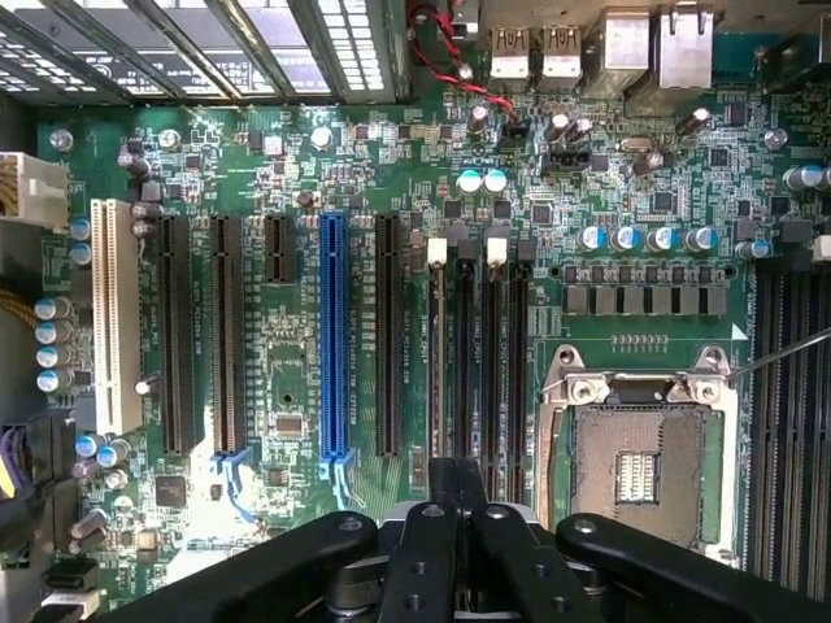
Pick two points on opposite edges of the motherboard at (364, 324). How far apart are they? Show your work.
Physical size ≈ 26.4 cm
Endpoints: (71, 344), (754, 299)
Size in the image = √((754 - 71)² + (344 - 299)²) = 684 px
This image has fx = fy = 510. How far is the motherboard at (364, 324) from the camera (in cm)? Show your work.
Distance = focal length · physical size / size in the image = 510 · 26.4 / 684 = 19.7 cm
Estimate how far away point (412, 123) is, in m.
0.192
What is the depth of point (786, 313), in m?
0.191
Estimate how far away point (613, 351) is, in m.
0.195
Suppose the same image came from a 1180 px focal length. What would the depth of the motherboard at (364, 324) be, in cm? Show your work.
Distance = focal length · physical size / size in the image = 1180 · 26.4 / 684 = 45.5 cm
